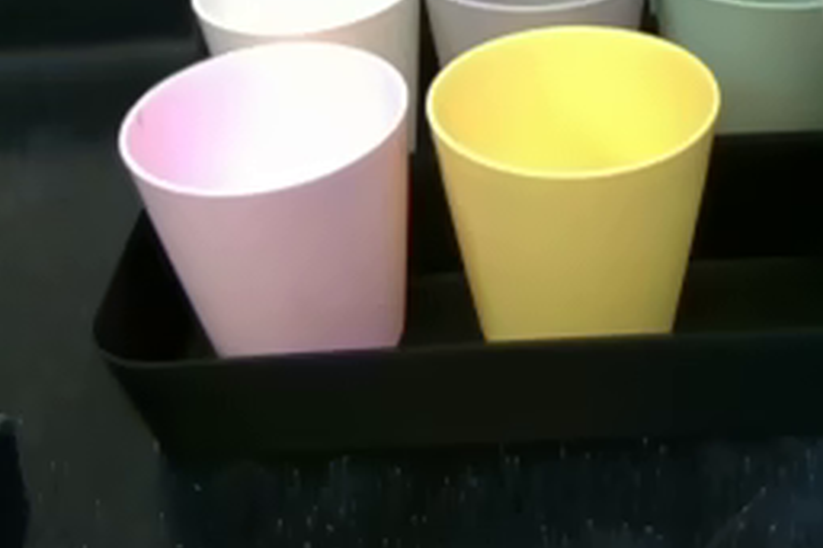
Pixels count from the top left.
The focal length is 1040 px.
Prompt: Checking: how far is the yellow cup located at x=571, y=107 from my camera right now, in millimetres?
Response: 298 millimetres from the camera.

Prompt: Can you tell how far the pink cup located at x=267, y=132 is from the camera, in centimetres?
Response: 30.5 centimetres from the camera.

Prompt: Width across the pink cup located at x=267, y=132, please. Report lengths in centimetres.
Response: Maybe 6.4 centimetres.

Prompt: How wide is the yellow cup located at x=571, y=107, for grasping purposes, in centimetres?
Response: It measures about 6.2 centimetres.

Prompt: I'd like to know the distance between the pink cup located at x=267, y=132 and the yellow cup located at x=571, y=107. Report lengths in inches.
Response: Somewhere around 3.5 inches.

